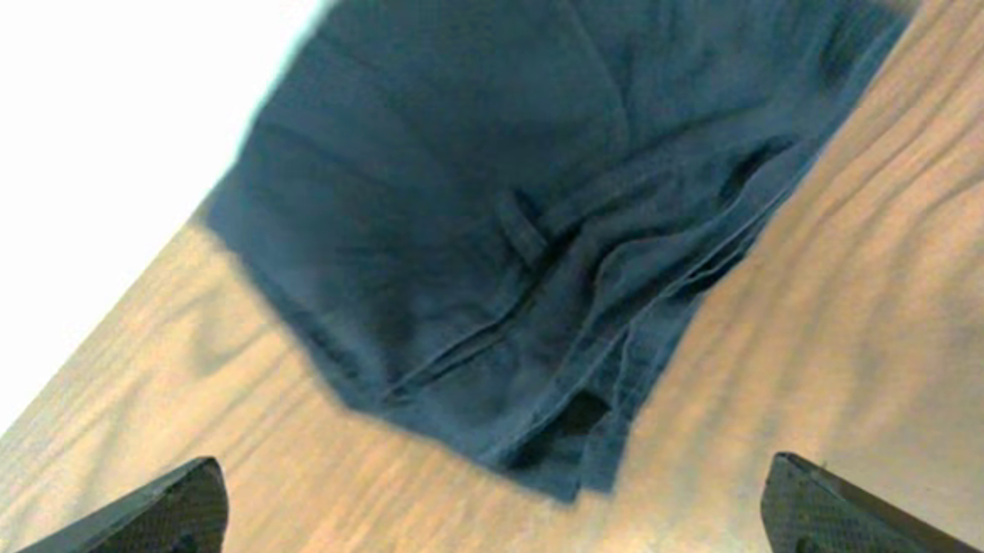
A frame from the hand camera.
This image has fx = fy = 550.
**Q: lateral offset of the navy cloth seen at [523, 161] from the end effector's fingertips. Reply in plain English.**
I'd say 1.5 cm to the right.

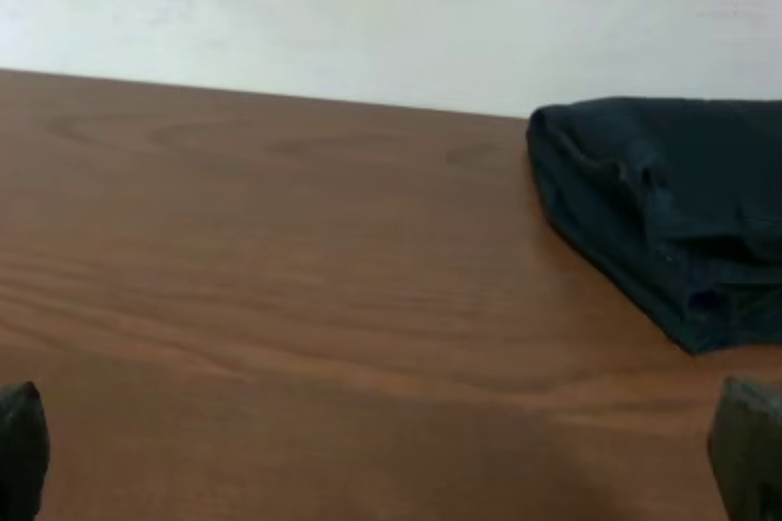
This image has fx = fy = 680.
**Q: lateral offset of the navy cloth seen at [743, 278] from the end effector's fingertips. Reply in plain English.**
I'd say 20.1 cm to the right.

